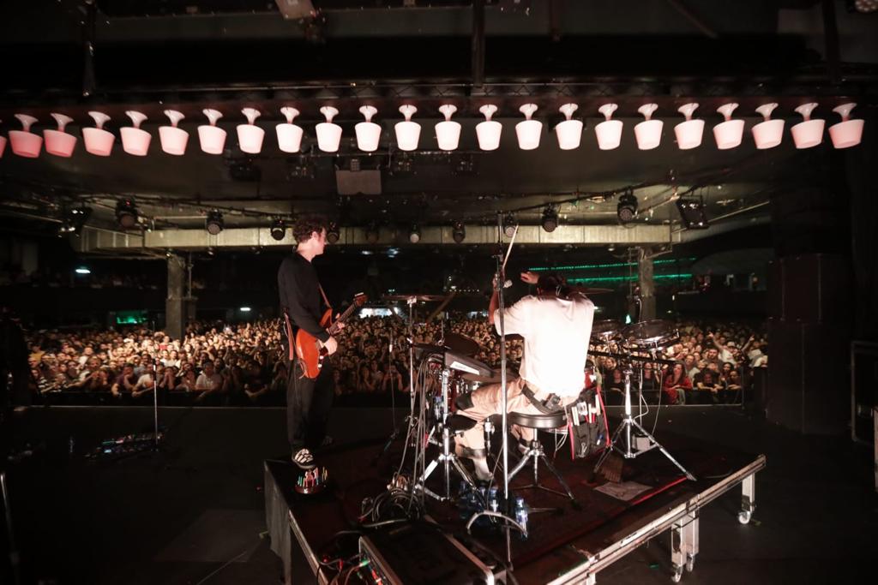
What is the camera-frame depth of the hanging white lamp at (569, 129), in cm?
298.6
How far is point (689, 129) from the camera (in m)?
2.938
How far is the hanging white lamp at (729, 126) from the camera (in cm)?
295.3
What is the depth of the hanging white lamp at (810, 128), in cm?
300.8
